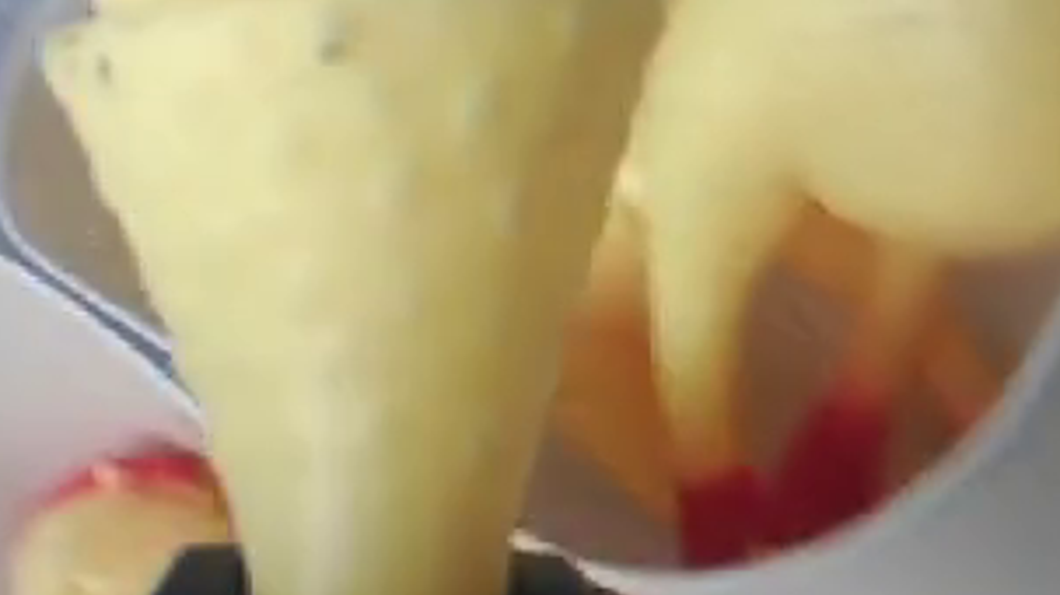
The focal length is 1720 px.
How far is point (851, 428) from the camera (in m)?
0.350
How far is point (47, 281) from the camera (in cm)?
34.0
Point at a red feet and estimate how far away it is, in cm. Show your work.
Position in the image: (722, 509)
Endpoints: (680, 523), (766, 511)
Span in the image = sqrt((766 - 680)^2 + (523 - 511)^2) = 87 px
True span: about 1.7 cm
Depth = focal length * true span / span in the image = 1720 * 1.7 / 87 = 33.6 cm
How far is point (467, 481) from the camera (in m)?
0.101
